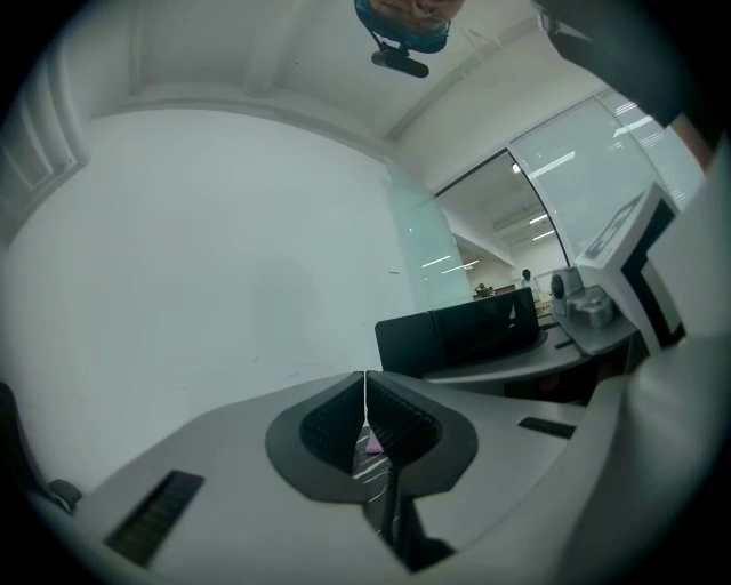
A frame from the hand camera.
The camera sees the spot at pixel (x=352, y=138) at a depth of 1.54 m.
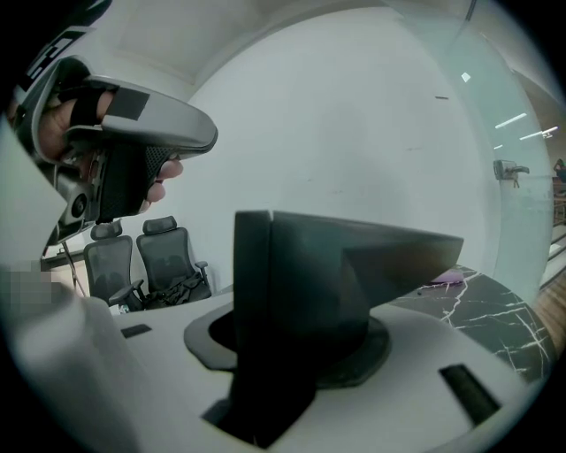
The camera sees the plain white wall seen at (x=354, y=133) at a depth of 0.49 m.
